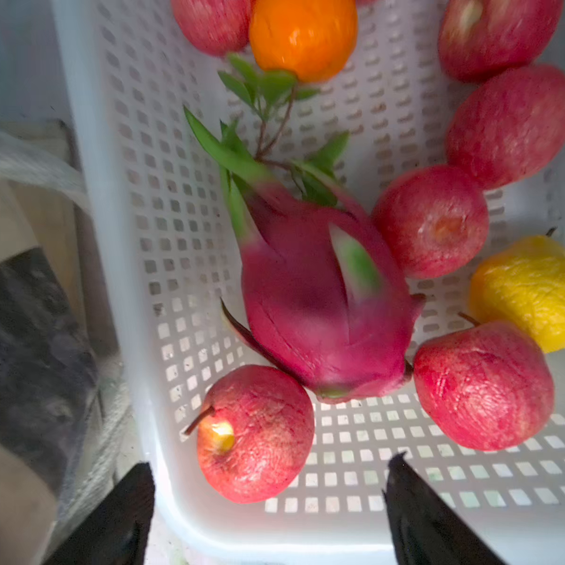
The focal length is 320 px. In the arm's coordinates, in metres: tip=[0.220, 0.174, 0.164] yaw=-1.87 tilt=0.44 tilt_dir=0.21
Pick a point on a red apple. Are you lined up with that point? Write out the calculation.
Red apple: pixel (255, 436)
Going straight down, the gripper lands at: (287, 395)
Error right in the picture ≈ -0.013 m
Error up in the picture ≈ -0.012 m
Picture right, in the arm's axes = (cos(yaw), sin(yaw)) = (cos(-1.87), sin(-1.87)) = (-0.295, -0.956)
Picture up, in the arm's axes = (-sin(yaw), cos(yaw)) = (0.956, -0.295)
Move = error right × picture right + error up × picture up = -0.013 × (-0.295, -0.956) + (-0.012) × (0.956, -0.295) = (-0.008, 0.016) m
New position = tip + move = (0.220, 0.174) + (-0.008, 0.016) = (0.212, 0.190) m
Distance to move = √((-0.008)² + 0.016²) = 0.018 m
Lined up (within 0.02 m)? 0.018 < 0.02, so yes
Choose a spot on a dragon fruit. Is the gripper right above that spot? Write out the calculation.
Dragon fruit: pixel (323, 302)
Going straight down, the gripper lands at: (287, 395)
Error right in the picture ≈ 0.016 m
Error up in the picture ≈ 0.042 m
Picture right, in the arm's axes = (cos(yaw), sin(yaw)) = (cos(-1.87), sin(-1.87)) = (-0.295, -0.956)
Picture up, in the arm's axes = (-sin(yaw), cos(yaw)) = (0.956, -0.295)
Move = error right × picture right + error up × picture up = 0.016 × (-0.295, -0.956) + 0.042 × (0.956, -0.295) = (0.035, -0.028) m
New position = tip + move = (0.220, 0.174) + (0.035, -0.028) = (0.255, 0.146) m
Distance to move = √(0.035² + (-0.028)²) = 0.045 m
Lined up (within 0.02 m)? 0.045 ≥ 0.02, so no
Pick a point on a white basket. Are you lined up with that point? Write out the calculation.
White basket: pixel (108, 245)
Going straight down, the gripper lands at: (287, 395)
Error right in the picture ≈ -0.081 m
Error up in the picture ≈ 0.066 m
Picture right, in the arm's axes = (cos(yaw), sin(yaw)) = (cos(-1.87), sin(-1.87)) = (-0.295, -0.956)
Picture up, in the arm's axes = (-sin(yaw), cos(yaw)) = (0.956, -0.295)
Move = error right × picture right + error up × picture up = -0.081 × (-0.295, -0.956) + 0.066 × (0.956, -0.295) = (0.087, 0.058) m
New position = tip + move = (0.220, 0.174) + (0.087, 0.058) = (0.307, 0.232) m
Distance to move = √(0.087² + 0.058²) = 0.105 m
Lined up (within 0.02 m)? 0.105 ≥ 0.02, so no
